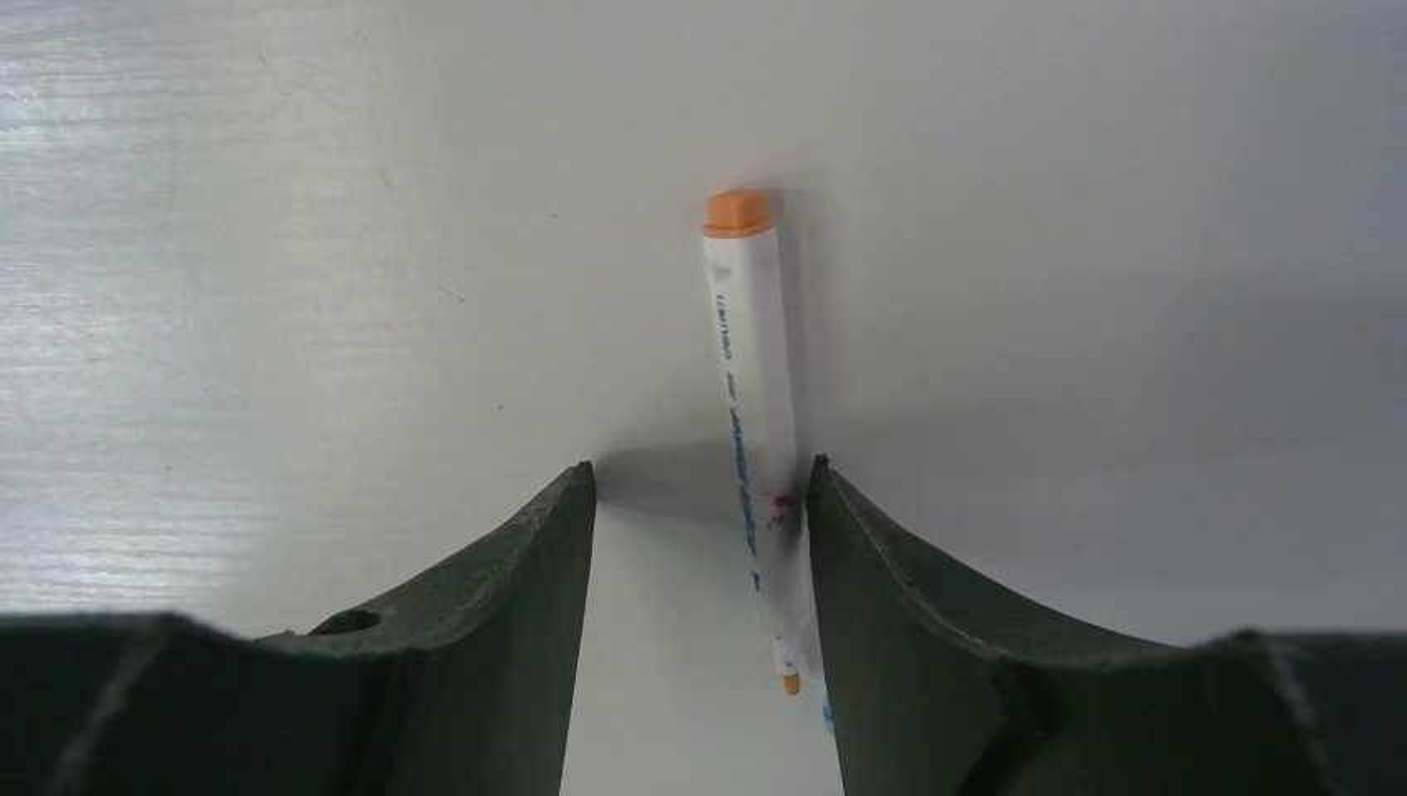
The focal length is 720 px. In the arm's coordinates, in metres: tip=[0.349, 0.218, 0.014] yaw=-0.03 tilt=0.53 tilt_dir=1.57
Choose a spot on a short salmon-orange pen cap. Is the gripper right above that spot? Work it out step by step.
Short salmon-orange pen cap: pixel (740, 216)
Spot straight below the gripper: (702, 473)
Offset right in the picture ~ 0.007 m
Offset up in the picture ~ 0.053 m
Picture right, in the arm's axes = (cos(yaw), sin(yaw)) = (cos(-0.03), sin(-0.03)) = (1.000, -0.030)
Picture up, in the arm's axes = (-sin(yaw), cos(yaw)) = (0.030, 1.000)
Move = offset right * picture right + offset up * picture up = 0.007 * (1.000, -0.030) + 0.053 * (0.030, 1.000) = (0.009, 0.053) m
New position = tip + move = (0.349, 0.218) + (0.009, 0.053) = (0.358, 0.271) m
Length of the move = sqrt(0.009**2 + 0.053**2) = 0.054 m
Lined up (within 0.02 m)? 0.054 >= 0.02, so no
